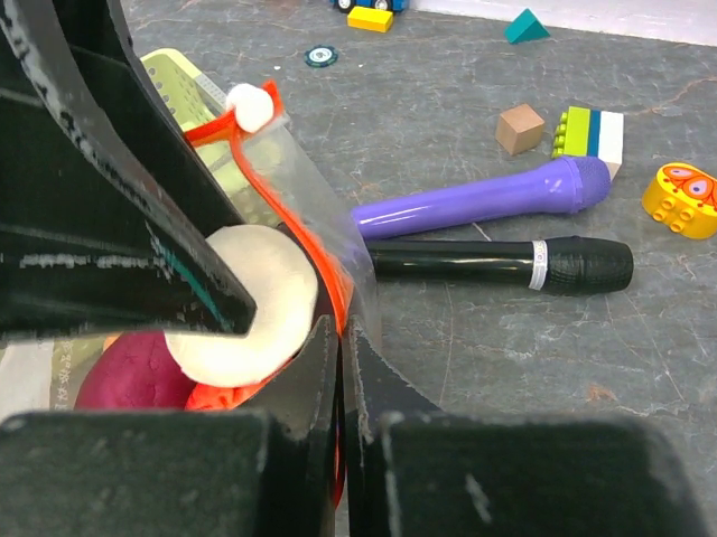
[request] Not the pixel distance, the real one: how far is the point at (457, 206) from the point at (400, 53)? Roughly is fine.
[reply] 26 cm or so.
[request] Not the pixel distance, the real one: how far is the point at (568, 91) from the point at (482, 142)? Roughly is fine.
[reply] 12 cm or so.
[request] Not the pixel distance, the real one: how far is the point at (650, 236) from the point at (625, 274)? Roughly is fine.
[reply] 8 cm or so.
